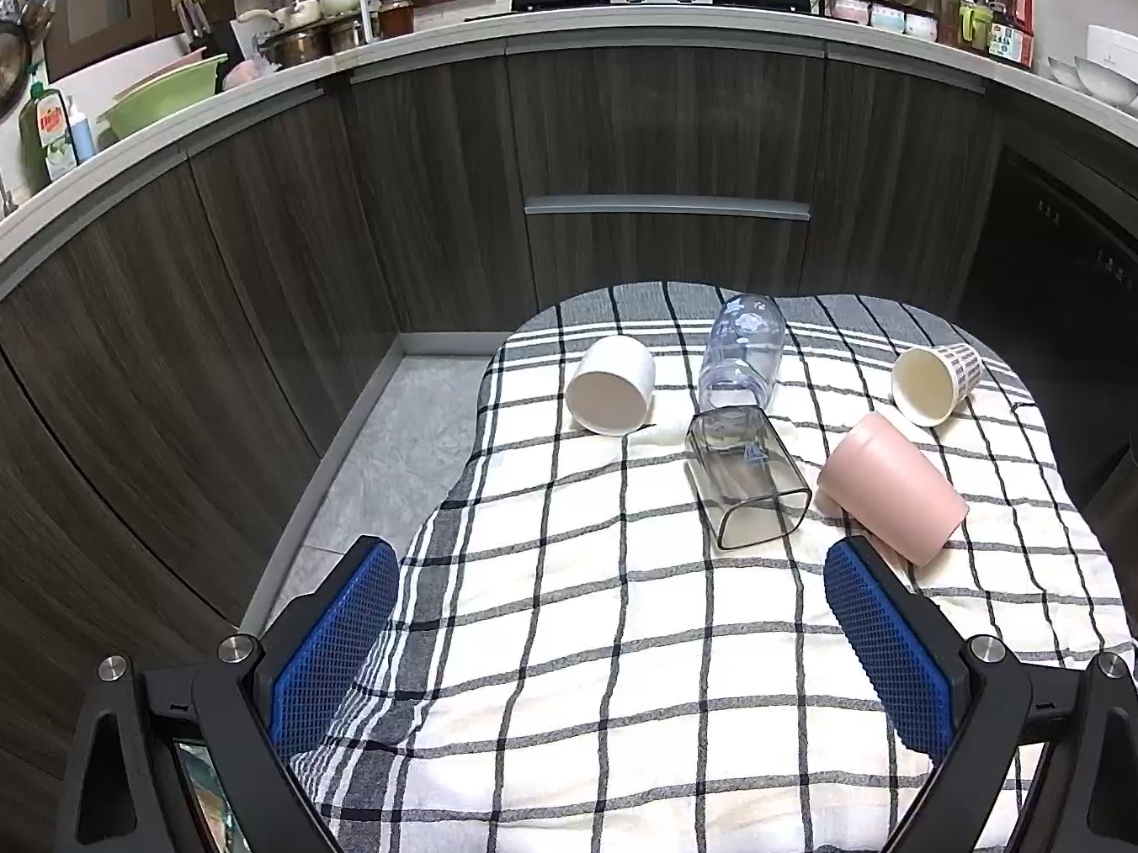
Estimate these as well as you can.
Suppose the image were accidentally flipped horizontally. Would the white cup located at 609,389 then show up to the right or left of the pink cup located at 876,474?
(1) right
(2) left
1

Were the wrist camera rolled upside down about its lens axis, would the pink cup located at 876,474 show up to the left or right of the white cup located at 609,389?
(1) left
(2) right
1

